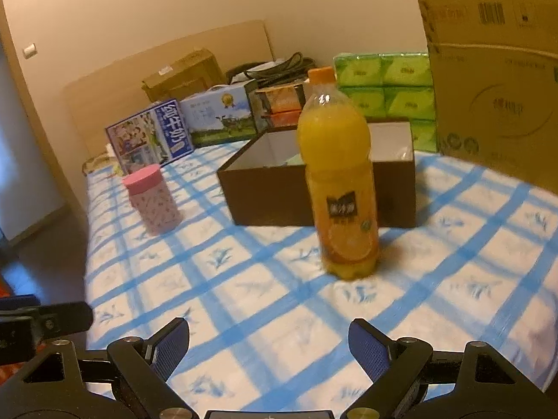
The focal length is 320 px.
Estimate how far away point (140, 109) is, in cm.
162.4
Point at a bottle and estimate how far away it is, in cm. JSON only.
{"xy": [335, 143], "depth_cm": 33.5}
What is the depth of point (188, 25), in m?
1.586
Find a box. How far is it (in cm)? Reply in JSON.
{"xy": [513, 110], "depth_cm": 43.8}
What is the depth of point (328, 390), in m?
0.303
